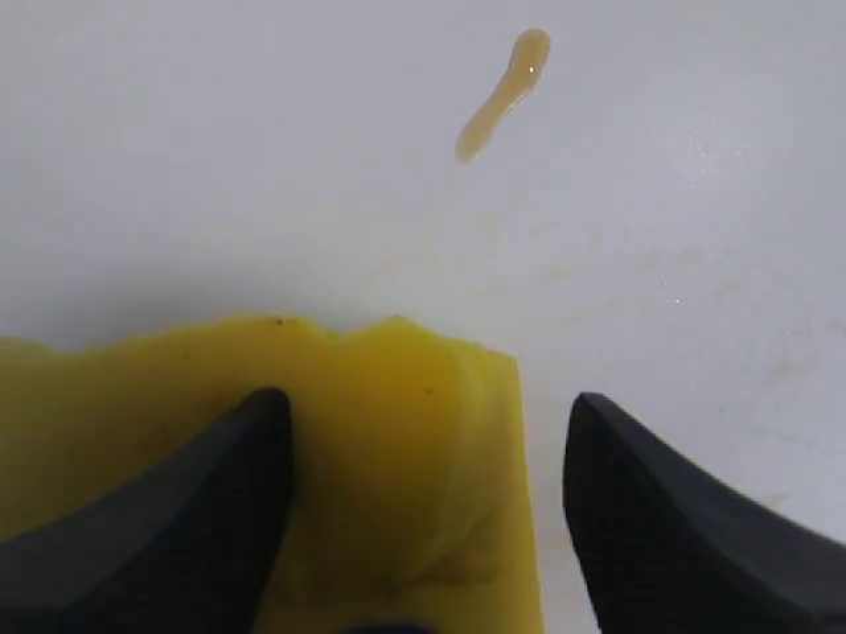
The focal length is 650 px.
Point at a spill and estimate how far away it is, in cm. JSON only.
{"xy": [502, 97], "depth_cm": 18.9}
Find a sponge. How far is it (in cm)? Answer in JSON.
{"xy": [384, 383], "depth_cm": 12.0}
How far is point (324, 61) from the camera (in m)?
0.200
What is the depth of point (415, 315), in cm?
17.9
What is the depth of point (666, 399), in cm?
16.6
